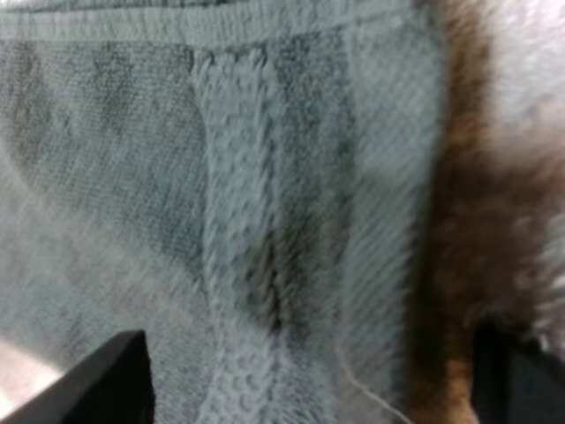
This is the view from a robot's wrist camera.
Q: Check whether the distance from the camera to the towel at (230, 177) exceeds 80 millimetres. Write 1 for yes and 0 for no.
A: 1
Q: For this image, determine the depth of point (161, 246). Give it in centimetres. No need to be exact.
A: 19 centimetres.
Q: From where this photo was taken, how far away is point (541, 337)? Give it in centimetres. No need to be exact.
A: 10 centimetres.
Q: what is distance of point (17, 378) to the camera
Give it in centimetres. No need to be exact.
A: 33 centimetres.
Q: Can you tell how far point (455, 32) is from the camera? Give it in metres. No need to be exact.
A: 0.10 metres.
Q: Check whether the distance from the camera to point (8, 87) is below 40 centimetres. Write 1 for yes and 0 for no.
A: 1
